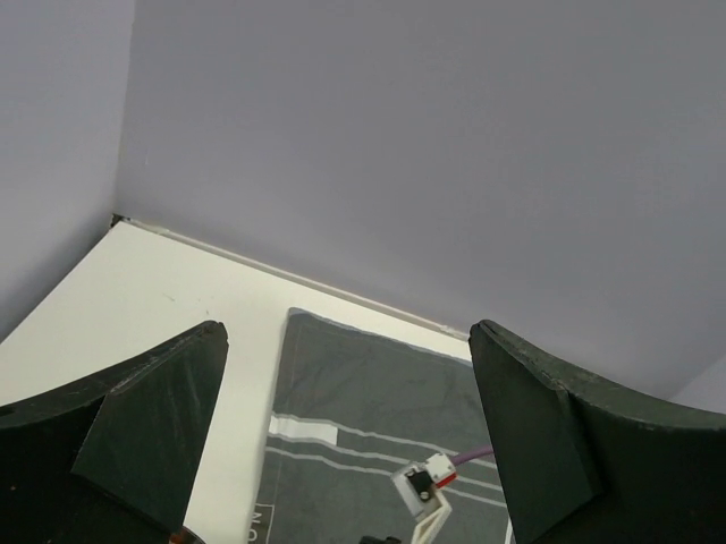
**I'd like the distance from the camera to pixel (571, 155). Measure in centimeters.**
66.5 centimeters

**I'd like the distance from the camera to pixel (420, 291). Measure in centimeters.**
81.8 centimeters

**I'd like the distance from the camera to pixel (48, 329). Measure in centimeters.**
50.7 centimeters

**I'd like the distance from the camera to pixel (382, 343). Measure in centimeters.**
72.2 centimeters

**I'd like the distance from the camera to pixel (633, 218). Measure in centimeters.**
72.2 centimeters

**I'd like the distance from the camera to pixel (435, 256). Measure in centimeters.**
77.5 centimeters

